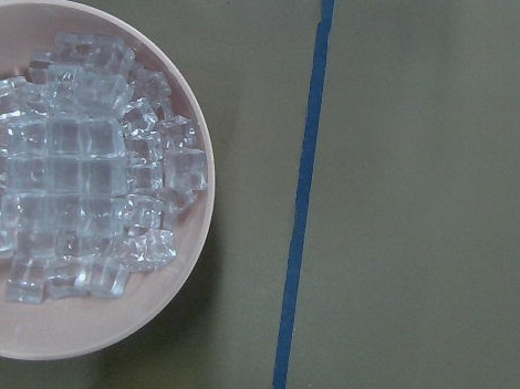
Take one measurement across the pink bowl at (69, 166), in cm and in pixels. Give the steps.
Actual size ≈ 19.6 cm
Edges: (69, 1), (69, 356)
Size in pixels = 356 − 1 = 355 px
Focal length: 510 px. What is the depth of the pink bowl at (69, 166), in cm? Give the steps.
Distance from the camera = focal length × actual size ÷ size in pixels = 510 × 19.6 ÷ 355 = 28.2 cm
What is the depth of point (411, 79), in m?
0.37
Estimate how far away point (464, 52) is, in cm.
36.8
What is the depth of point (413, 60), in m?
0.37
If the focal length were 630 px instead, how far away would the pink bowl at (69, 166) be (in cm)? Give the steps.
Distance from the camera = focal length × actual size ÷ size in pixels = 630 × 19.6 ÷ 355 = 34.8 cm
